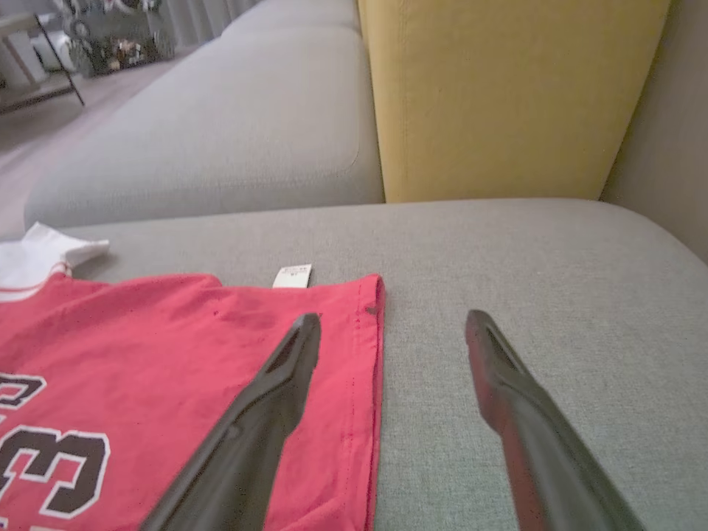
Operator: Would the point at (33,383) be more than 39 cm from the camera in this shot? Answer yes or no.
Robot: No.
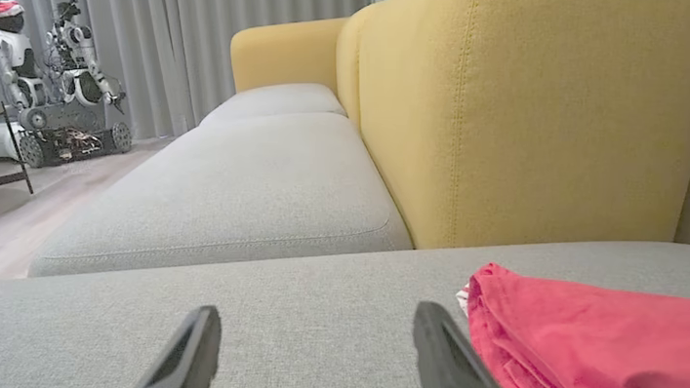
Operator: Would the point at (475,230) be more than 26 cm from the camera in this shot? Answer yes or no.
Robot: Yes.
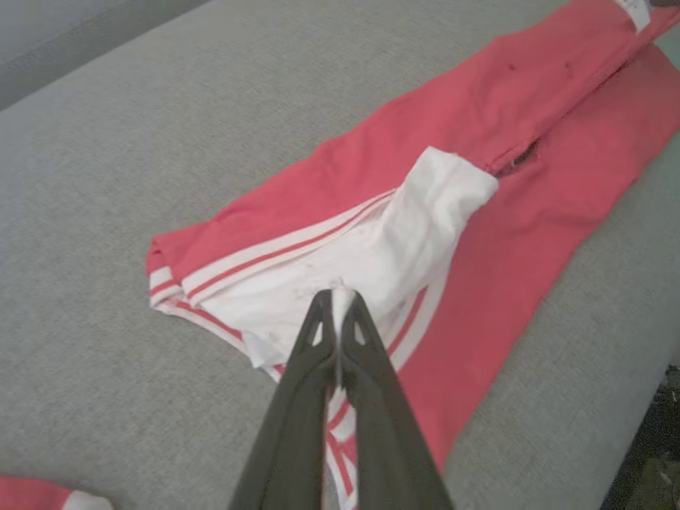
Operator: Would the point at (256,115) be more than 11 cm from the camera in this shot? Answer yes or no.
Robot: Yes.
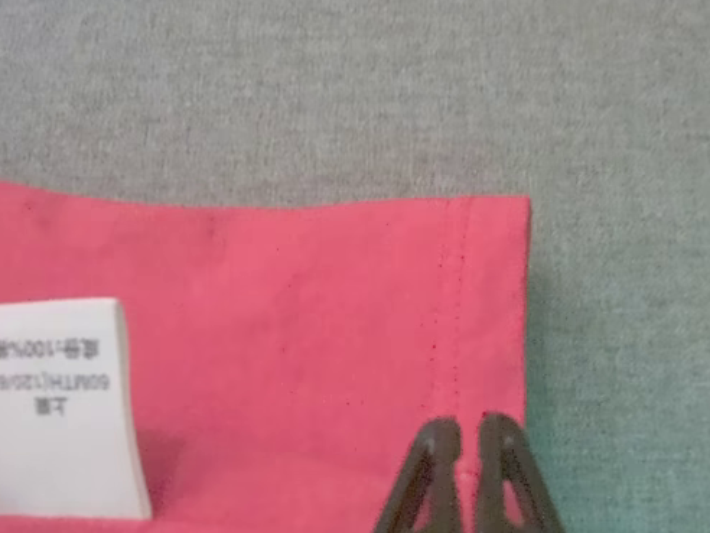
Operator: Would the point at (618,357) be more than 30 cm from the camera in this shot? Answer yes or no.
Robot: No.
